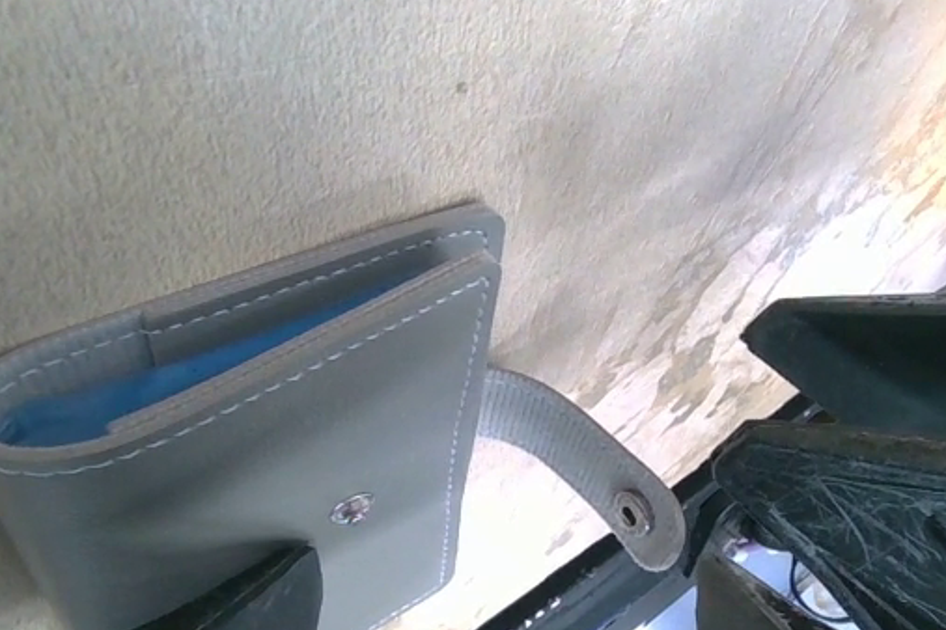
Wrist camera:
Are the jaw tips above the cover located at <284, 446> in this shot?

No.

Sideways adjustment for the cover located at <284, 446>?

I need to move sideways to line up with the cover located at <284, 446>, and the move is 2.9 centimetres left.

